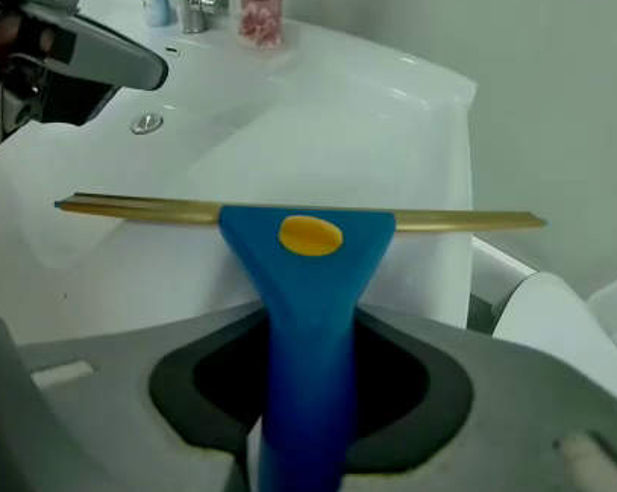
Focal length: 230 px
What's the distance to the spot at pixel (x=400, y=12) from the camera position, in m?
Close to 0.255 m.
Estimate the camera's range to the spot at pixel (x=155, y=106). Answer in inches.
Roughly 15.4 in.
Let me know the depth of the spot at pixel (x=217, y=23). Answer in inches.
Somewhere near 11.6 in.
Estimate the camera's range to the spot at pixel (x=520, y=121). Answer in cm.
That's 28.8 cm.
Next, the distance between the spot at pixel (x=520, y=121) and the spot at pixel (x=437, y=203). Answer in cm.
37.4 cm
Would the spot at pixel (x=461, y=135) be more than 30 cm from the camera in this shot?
no
